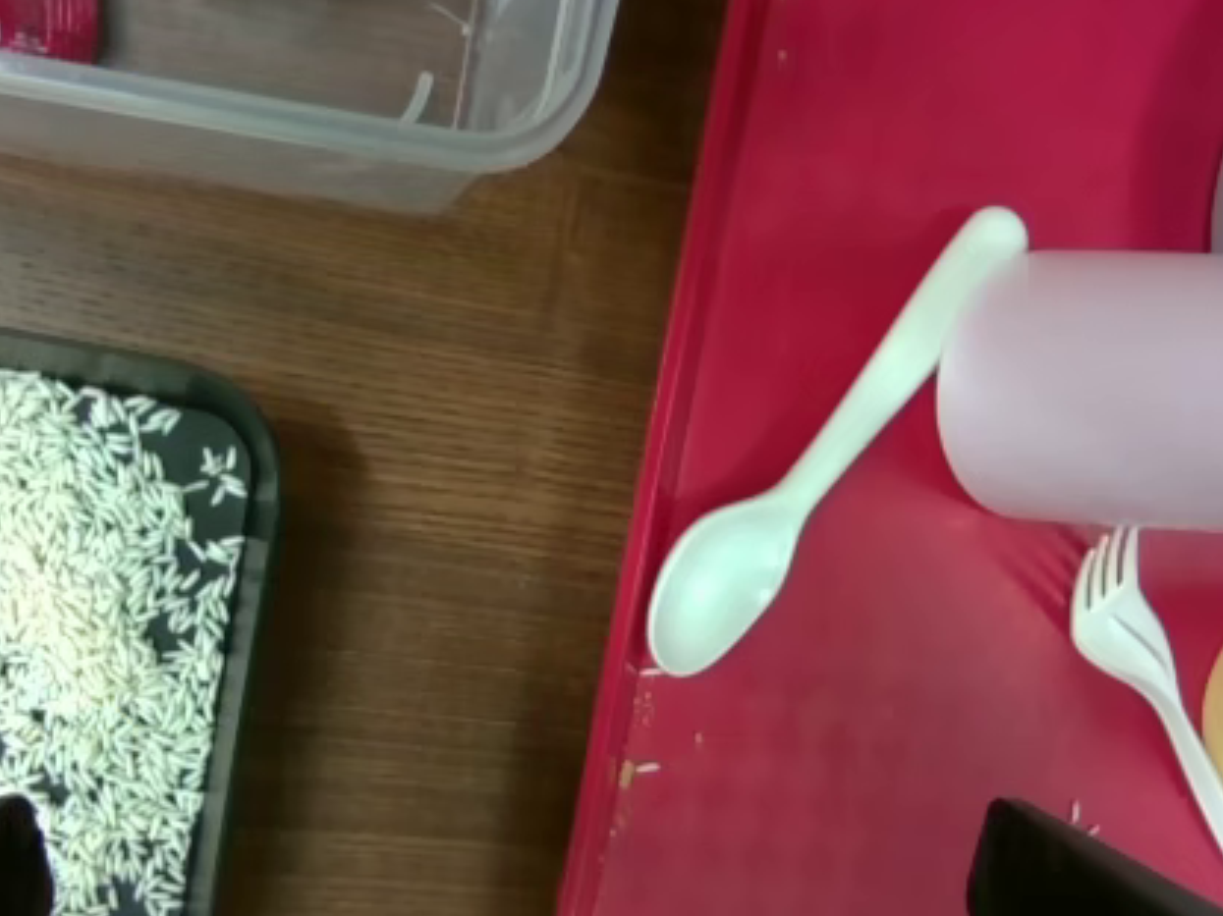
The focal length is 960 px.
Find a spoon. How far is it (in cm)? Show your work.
Location: (729, 564)
Endpoints: (656, 655), (1016, 215)
Size in the image = sqrt((1016 - 656)^2 + (655 - 215)^2) = 569 px
Real size: about 15.8 cm
Depth = focal length * real size / size in the image = 960 * 15.8 / 569 = 26.7 cm
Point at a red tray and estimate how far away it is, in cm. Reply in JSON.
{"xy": [923, 95], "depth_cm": 26.7}
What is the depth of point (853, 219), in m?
0.27
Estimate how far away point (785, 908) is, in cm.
28.2
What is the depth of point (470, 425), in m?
0.25
